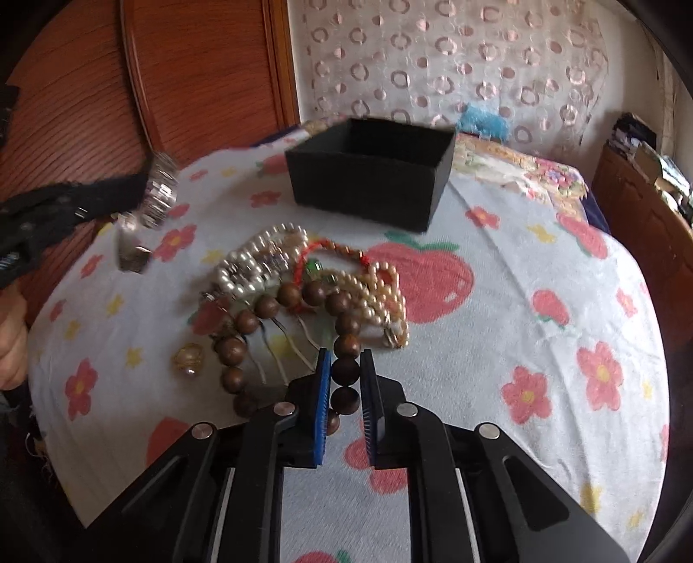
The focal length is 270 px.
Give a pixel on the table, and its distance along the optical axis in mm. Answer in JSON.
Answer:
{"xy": [542, 325], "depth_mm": 143}

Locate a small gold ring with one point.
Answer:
(189, 357)

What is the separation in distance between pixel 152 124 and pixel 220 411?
0.929 metres

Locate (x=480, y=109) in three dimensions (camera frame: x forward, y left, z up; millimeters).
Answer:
(1385, -961, 1300)

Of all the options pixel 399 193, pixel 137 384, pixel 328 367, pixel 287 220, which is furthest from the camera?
pixel 287 220

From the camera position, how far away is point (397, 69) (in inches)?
54.96

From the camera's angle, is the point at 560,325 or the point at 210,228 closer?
the point at 560,325

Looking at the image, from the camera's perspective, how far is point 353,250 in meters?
0.187

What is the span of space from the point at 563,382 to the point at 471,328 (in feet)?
0.241

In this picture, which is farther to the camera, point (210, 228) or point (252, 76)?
point (252, 76)

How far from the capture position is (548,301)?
0.505 ft

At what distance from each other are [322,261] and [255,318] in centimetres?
7.4

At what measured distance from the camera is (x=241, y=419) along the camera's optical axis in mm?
120

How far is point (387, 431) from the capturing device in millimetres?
73

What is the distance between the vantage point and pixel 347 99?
173.0cm

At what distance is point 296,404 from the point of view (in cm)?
8.0

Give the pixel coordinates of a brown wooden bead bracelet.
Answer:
(303, 295)

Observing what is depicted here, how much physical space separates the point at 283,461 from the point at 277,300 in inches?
3.51

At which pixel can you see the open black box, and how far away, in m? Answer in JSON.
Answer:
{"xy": [368, 182], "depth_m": 0.189}

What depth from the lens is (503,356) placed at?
13.3 centimetres

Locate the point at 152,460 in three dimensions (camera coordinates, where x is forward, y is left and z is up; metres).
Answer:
(0.099, 0.111, -0.097)
